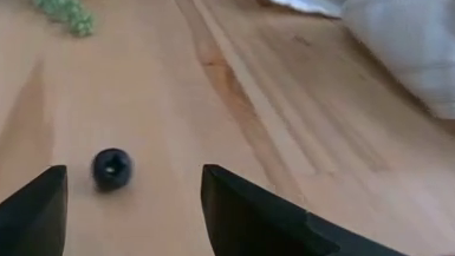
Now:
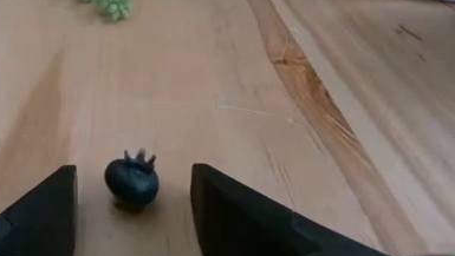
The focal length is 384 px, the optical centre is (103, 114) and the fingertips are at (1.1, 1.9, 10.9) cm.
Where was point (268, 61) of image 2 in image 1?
[199, 64]
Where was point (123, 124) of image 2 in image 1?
[93, 119]
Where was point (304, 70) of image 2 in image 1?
[224, 69]
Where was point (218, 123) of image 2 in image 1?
[163, 113]
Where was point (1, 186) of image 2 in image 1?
out of view
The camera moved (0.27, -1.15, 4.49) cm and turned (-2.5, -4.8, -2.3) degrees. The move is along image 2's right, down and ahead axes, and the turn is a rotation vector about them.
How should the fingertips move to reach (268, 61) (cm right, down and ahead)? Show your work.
Match in image 1: (199, 64)
Lens distortion: small
Without the rotation = (199, 64) rotated by (2.5, 4.8, 2.3) degrees = (237, 50)
Parallax in x = 237 - 268 = -31 px
Pixels from centre = 237 - 103 = 134 px
Depth = (focal length × move right - pixels from centre × move ahead) / parallax = (384 × 0.27 - 134 × 4.49) / (-31) = (103.68 - 601.66) / (-31) = -497.98 / (-31) = 16.1 cm
Right of the camera = (x - centre x) × depth / focal length = (268 - 103) × 16.1 / 384 = 6.9 cm
Down from the camera = (y - centre y) × depth / focal length = (61 - 114) × 16.1 / 384 = -2.2 cm
Offset = (right, down, depth) - fingertips = (6.9, -2.2, 16.1) - (1.1, 1.9, 10.9) = (5.8, -4.1, 5.2) cm
Is that point where the fingertips would close? no
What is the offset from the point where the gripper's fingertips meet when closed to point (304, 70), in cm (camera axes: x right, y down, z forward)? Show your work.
Match in image 1: (224, 69)
Lens distortion: small
Without the rotation = (224, 69) rotated by (2.5, 4.8, 2.3) degrees = (263, 56)
Parallax in x = 263 - 304 = -41 px
Pixels from centre = 263 - 103 = 160 px
Depth = (focal length × move right - pixels from centre × move ahead) / parallax = (384 × 0.27 - 160 × 4.49) / (-41) = (103.68 - 718.4) / (-41) = -614.72 / (-41) = 15.0 cm
Right of the camera = (x - centre x) × depth / focal length = (304 - 103) × 15.0 / 384 = 7.9 cm
Down from the camera = (y - centre y) × depth / focal length = (70 - 114) × 15.0 / 384 = -1.7 cm
Offset = (right, down, depth) - fingertips = (7.9, -1.7, 15.0) - (1.1, 1.9, 10.9) = (6.8, -3.6, 4.1) cm
Is that point where the fingertips would close? no
